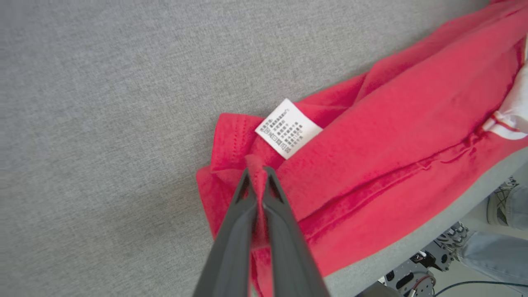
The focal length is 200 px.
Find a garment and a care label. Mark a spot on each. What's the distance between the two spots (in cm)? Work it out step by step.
Garment: pixel (392, 123), depth ≈ 14.7 cm
Care label: pixel (288, 128), depth ≈ 13.2 cm
Difference in the image plane ≈ 7.9 cm
Depth difference = 14.7 − 13.2 = 1.5 cm
Total distance = √(difference in the image plane² + depth difference²) = √(7.9² + 1.5²) = 8.0 cm
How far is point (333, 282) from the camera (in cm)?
18.5
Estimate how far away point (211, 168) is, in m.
0.132
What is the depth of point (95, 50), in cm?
12.0
